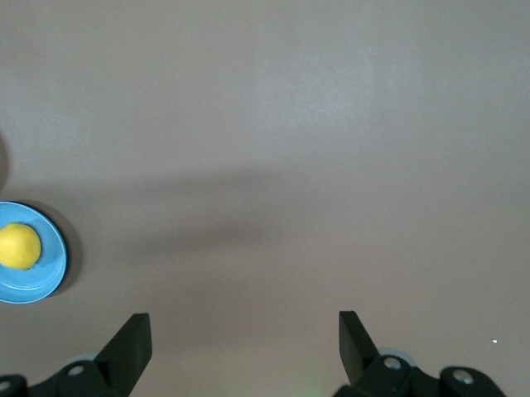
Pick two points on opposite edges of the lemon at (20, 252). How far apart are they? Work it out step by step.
Real span ≈ 8.1 cm
Opposite edges: (20, 223), (20, 269)
Apparent span = 269 − 223 = 46 px
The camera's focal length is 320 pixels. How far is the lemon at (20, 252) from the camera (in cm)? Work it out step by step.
Depth = focal length × real span / apparent span = 320 × 8.1 / 46 = 56.3 cm
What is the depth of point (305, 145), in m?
0.555
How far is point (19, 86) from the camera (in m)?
0.542
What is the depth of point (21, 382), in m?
0.097
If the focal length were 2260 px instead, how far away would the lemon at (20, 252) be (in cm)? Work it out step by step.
Depth = focal length × real span / apparent span = 2260 × 8.1 / 46 = 398.0 cm
